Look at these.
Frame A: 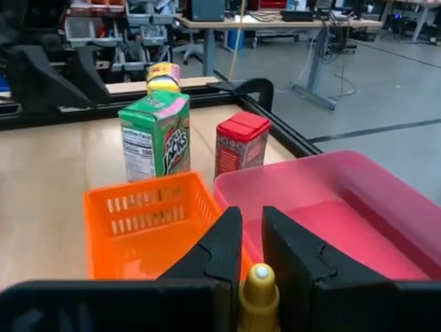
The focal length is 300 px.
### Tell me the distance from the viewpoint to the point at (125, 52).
202.1 centimeters

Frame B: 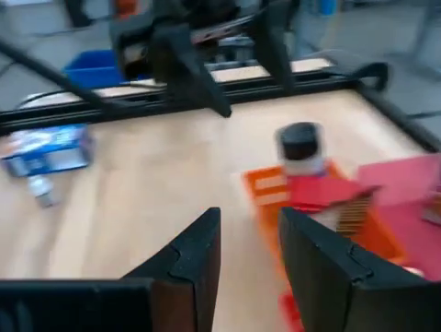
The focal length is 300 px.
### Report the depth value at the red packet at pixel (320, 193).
28.2 centimeters

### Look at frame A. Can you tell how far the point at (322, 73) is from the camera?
371.5 centimeters

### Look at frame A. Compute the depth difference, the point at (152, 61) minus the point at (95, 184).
171.2 centimeters

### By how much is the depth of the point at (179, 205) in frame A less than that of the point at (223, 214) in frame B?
6.2 centimeters

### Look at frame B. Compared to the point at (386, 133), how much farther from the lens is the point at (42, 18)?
349.2 centimeters

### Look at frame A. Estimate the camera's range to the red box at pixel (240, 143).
33.7 centimeters

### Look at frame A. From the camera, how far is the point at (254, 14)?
230.1 centimeters

